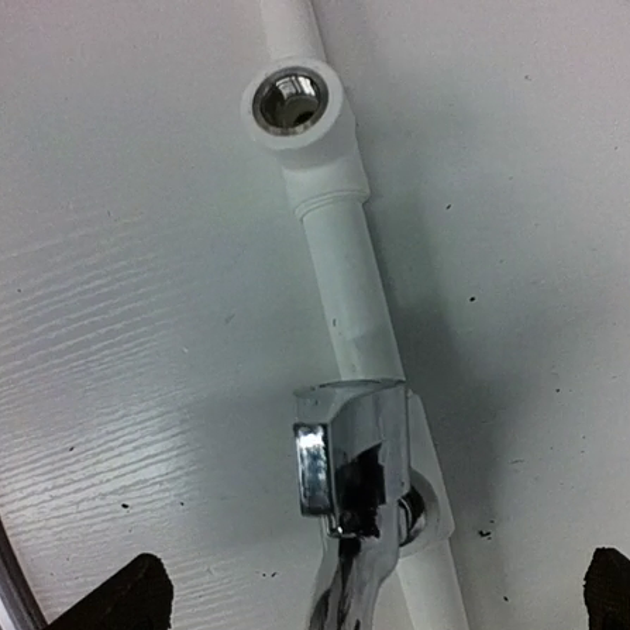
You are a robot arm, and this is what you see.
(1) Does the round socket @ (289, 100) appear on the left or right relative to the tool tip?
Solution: left
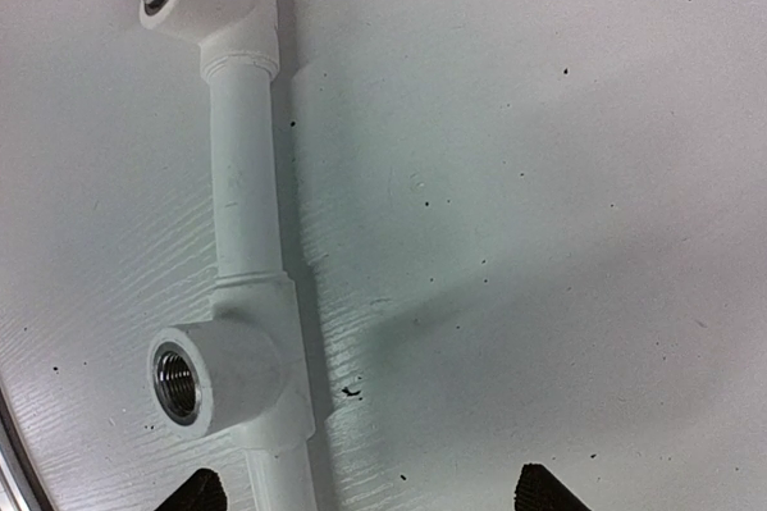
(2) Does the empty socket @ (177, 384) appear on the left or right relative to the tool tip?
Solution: left
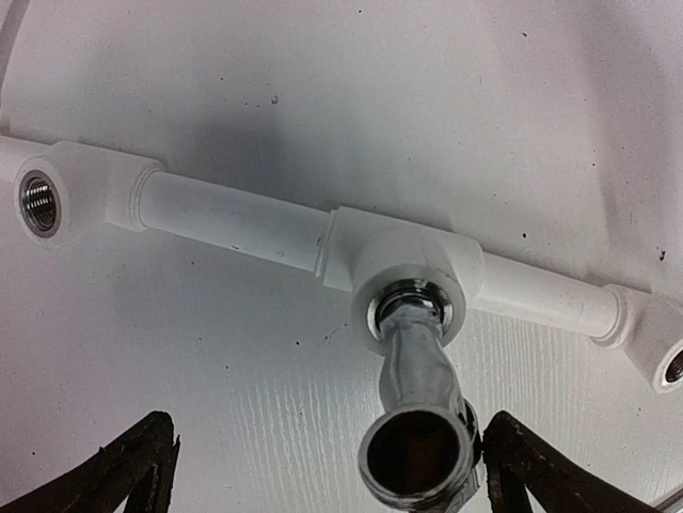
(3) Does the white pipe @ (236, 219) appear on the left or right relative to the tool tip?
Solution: left
